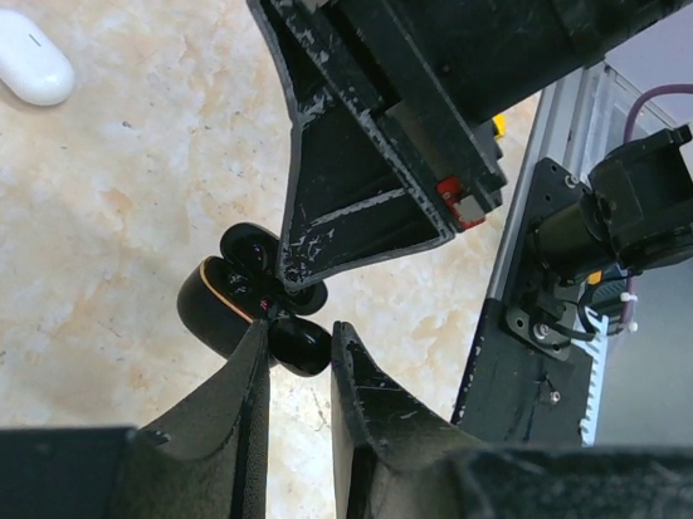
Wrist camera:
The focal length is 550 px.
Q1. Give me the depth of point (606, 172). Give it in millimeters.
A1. About 411 mm.

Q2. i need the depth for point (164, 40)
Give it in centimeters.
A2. About 39.2 cm.

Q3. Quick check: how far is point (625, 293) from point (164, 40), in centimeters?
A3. About 46.9 cm.

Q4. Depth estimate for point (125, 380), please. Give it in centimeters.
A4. About 30.1 cm.

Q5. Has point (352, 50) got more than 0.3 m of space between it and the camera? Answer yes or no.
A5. No.

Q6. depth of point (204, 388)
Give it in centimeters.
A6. About 9.7 cm.

